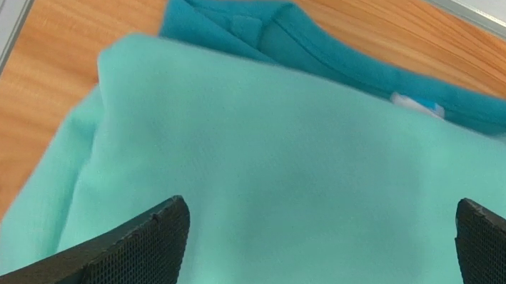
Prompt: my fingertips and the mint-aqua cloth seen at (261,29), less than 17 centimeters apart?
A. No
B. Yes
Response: B

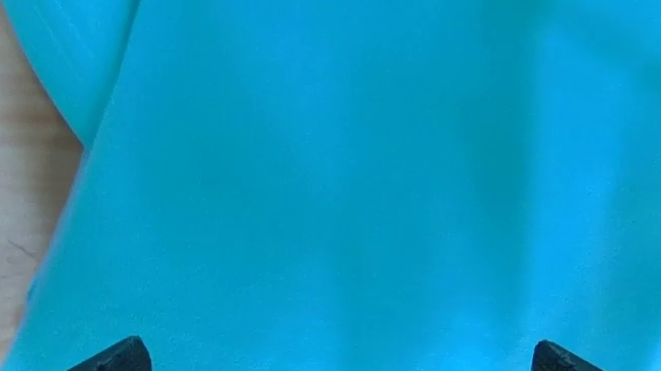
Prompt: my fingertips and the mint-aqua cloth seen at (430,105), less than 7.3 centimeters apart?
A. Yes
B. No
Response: B

